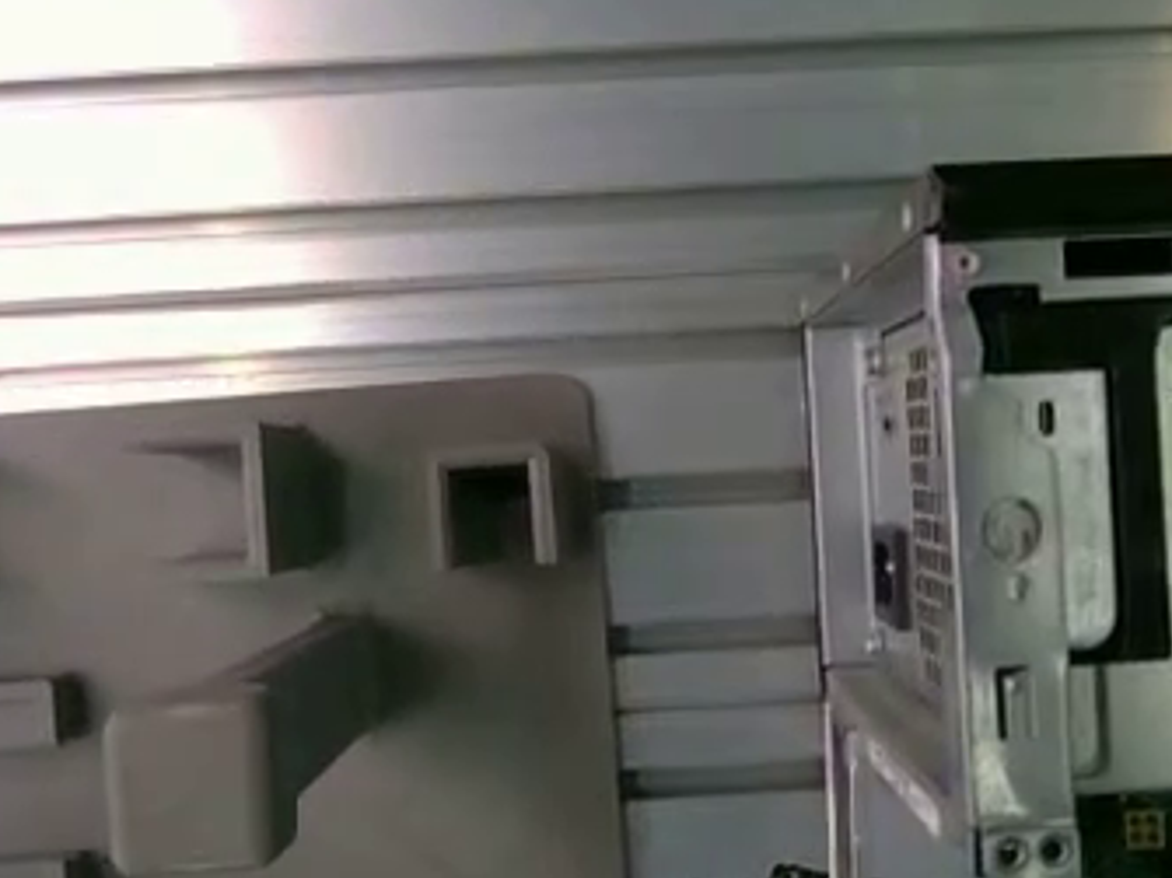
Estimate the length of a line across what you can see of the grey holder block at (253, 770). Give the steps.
Physical size ~ 3.1 cm
Edge pixels: (213, 681), (287, 843)
Apparent size = sqrt((287 - 213)**2 + (843 - 681)**2) = 178 px
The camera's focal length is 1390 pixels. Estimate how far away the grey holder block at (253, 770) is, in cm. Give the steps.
Distance from the camera = focal length * physical size / apparent size = 1390 * 3.1 / 178 = 24.2 cm
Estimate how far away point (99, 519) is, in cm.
36.9
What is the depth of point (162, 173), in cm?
38.0
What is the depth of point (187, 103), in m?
0.38
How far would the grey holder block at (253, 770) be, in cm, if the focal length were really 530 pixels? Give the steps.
Distance from the camera = focal length * physical size / apparent size = 530 * 3.1 / 178 = 9.2 cm
